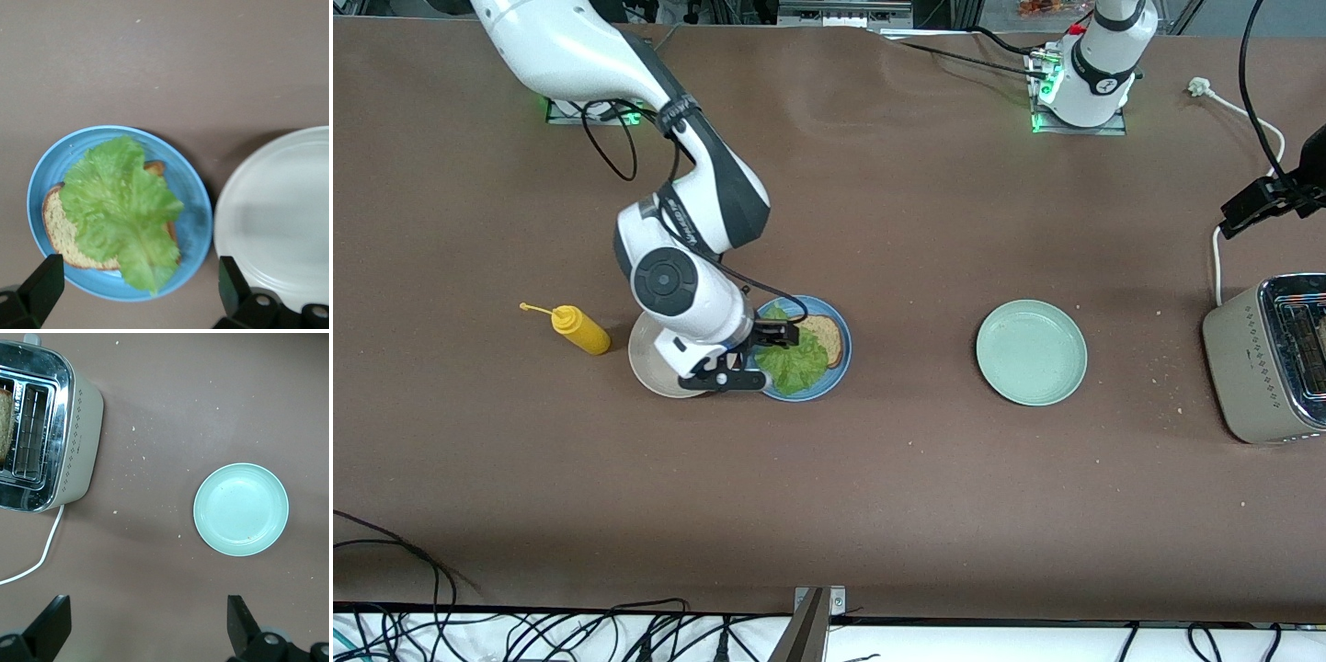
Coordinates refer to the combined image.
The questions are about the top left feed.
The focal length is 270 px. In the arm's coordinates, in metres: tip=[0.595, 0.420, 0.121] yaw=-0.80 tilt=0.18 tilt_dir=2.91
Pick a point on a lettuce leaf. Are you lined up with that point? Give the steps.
Lettuce leaf: at (125, 209)
Spot straight below the gripper: (164, 208)
Offset right in the picture: about -0.037 m
Offset up in the picture: about -0.001 m
Picture right, in the arm's axes = (cos(yaw), sin(yaw)) = (cos(-0.80), sin(-0.80)) = (0.697, -0.717)
Picture up, in the arm's axes = (-sin(yaw), cos(yaw)) = (0.717, 0.697)
Move = offset right * picture right + offset up * picture up = -0.037 * (0.697, -0.717) + (-0.001) * (0.717, 0.697) = (-0.027, 0.026) m
Target = tip + move = (0.595, 0.420) + (-0.027, 0.026) = (0.568, 0.446) m
Length of the move = sqrt((-0.027)^2 + 0.026^2) = 0.037 m
Lined up (within 0.02 m)? 0.037 >= 0.02, so no
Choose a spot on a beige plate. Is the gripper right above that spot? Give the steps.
Beige plate: at (303, 212)
Spot straight below the gripper: (164, 208)
Offset right in the picture: about 0.137 m
Offset up in the picture: about -0.010 m
Picture right, in the arm's axes = (cos(yaw), sin(yaw)) = (cos(-0.80), sin(-0.80)) = (0.697, -0.717)
Picture up, in the arm's axes = (-sin(yaw), cos(yaw)) = (0.717, 0.697)
Move = offset right * picture right + offset up * picture up = 0.137 * (0.697, -0.717) + (-0.010) * (0.717, 0.697) = (0.088, -0.105) m
Target = tip + move = (0.595, 0.420) + (0.088, -0.105) = (0.683, 0.315) m
Length of the move = sqrt(0.088^2 + (-0.105)^2) = 0.137 m
Lined up (within 0.02 m)? 0.137 >= 0.02, so no
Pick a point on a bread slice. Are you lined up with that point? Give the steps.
Bread slice: at (62, 236)
Spot straight below the gripper: (164, 208)
Offset right in the picture: about -0.107 m
Offset up in the picture: about -0.037 m
Picture right, in the arm's axes = (cos(yaw), sin(yaw)) = (cos(-0.80), sin(-0.80)) = (0.697, -0.717)
Picture up, in the arm's axes = (-sin(yaw), cos(yaw)) = (0.717, 0.697)
Move = offset right * picture right + offset up * picture up = -0.107 * (0.697, -0.717) + (-0.037) * (0.717, 0.697) = (-0.101, 0.051) m
Target = tip + move = (0.595, 0.420) + (-0.101, 0.051) = (0.494, 0.471) m
Length of the move = sqrt((-0.101)^2 + 0.051^2) = 0.113 m
Lined up (within 0.02 m)? 0.113 >= 0.02, so no
